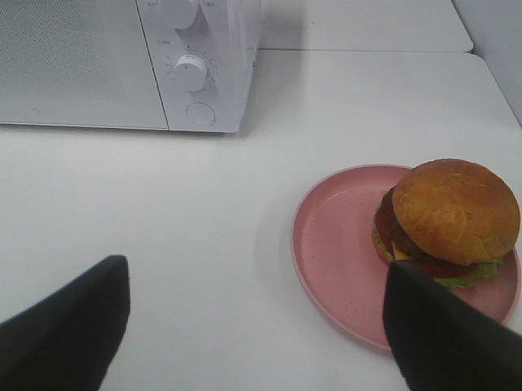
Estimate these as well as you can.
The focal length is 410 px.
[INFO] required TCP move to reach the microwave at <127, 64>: 15 centimeters to the left, 4 centimeters up and 39 centimeters forward
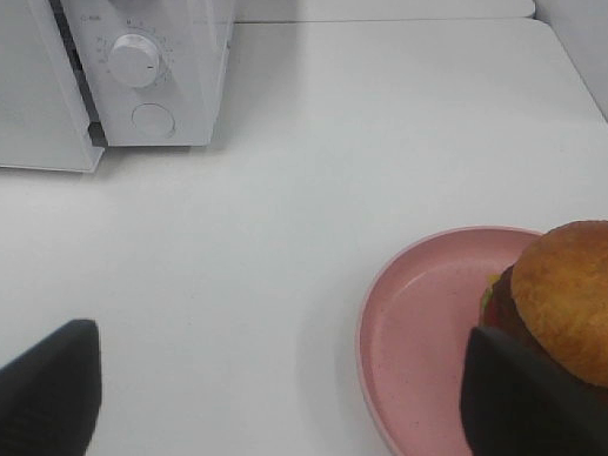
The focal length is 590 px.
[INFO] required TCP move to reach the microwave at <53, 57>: 17 centimeters to the left, 3 centimeters up and 36 centimeters forward
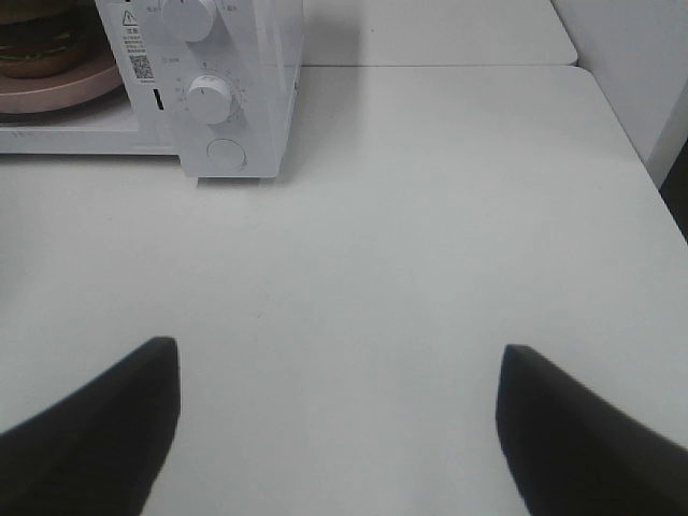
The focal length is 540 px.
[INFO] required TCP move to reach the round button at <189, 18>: 11 centimeters to the left, 9 centimeters up and 33 centimeters forward
